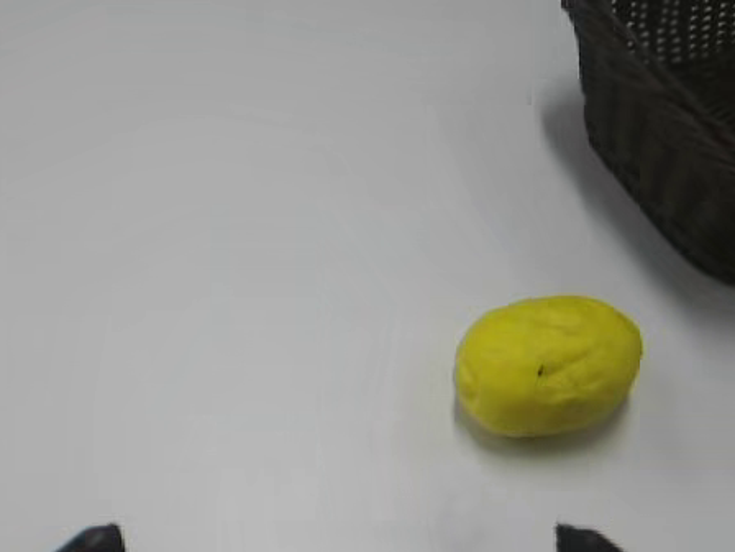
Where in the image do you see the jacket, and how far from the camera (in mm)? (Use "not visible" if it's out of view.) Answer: not visible
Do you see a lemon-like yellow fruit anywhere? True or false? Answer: True
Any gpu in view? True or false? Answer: False
